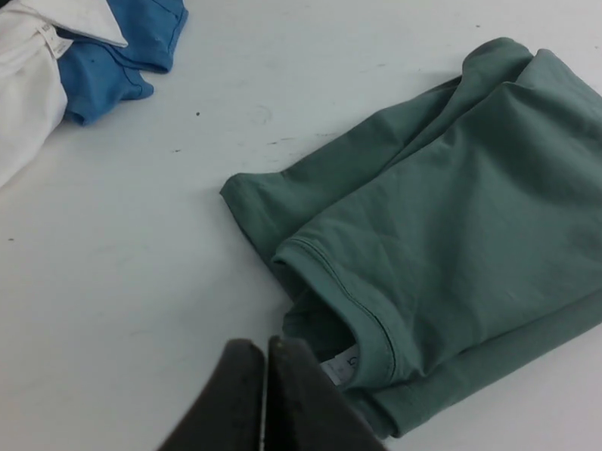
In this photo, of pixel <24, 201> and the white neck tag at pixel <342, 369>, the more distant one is pixel <24, 201>.
